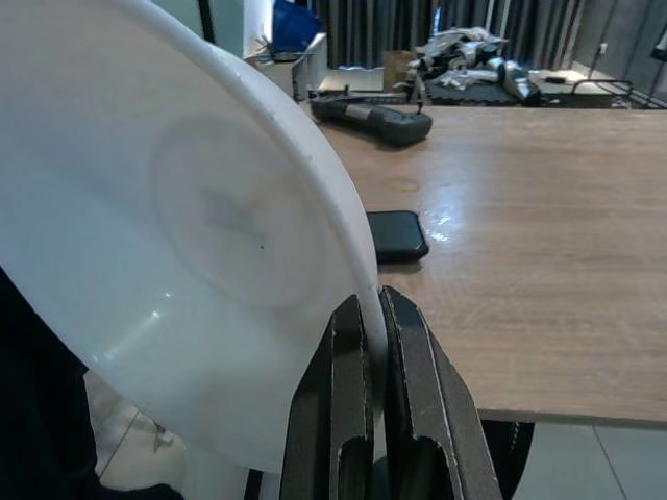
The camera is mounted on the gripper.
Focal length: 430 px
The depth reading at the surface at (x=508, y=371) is 0.256 m.
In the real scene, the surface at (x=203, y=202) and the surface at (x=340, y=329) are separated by 0.085 m, point to point.
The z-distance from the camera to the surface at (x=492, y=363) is 0.262 m.
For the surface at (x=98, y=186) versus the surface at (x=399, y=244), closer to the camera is the surface at (x=98, y=186).
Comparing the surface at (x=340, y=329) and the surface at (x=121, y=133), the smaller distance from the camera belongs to the surface at (x=340, y=329).
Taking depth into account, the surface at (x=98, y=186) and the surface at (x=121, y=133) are 0.032 m apart.
